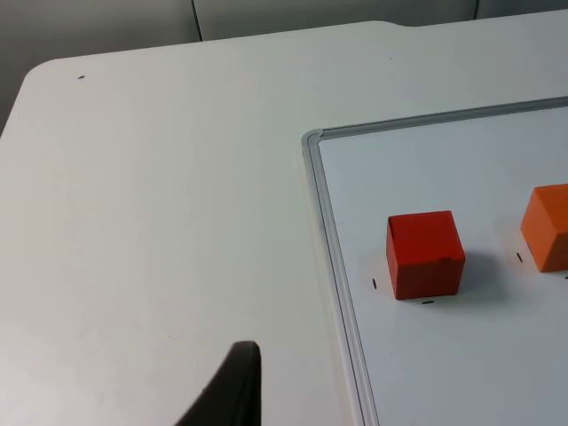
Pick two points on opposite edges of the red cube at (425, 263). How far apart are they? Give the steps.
Actual size ≈ 6.8 cm
Opposite edges: (421, 213), (429, 296)
Size in pixels = √((429 − 421)² + (296 − 213)²) = 83 px
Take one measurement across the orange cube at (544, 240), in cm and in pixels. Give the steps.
Actual size ≈ 7.1 cm
Opposite edges: (544, 185), (544, 272)
Size in pixels = 272 − 185 = 87 px
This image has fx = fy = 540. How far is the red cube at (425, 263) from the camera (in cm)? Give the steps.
Depth = focal length × actual size / size in pixels = 540 × 6.8 / 83 = 44.2 cm
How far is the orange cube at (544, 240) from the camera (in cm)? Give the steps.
Depth = focal length × actual size / size in pixels = 540 × 7.1 / 87 = 44.1 cm
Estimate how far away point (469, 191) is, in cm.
52.2
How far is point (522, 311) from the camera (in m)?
0.43
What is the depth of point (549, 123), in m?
0.58
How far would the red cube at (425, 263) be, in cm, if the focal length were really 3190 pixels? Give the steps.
Depth = focal length × actual size / size in pixels = 3190 × 6.8 / 83 = 261.3 cm
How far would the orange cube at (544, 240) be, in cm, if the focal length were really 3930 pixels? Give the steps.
Depth = focal length × actual size / size in pixels = 3930 × 7.1 / 87 = 320.7 cm
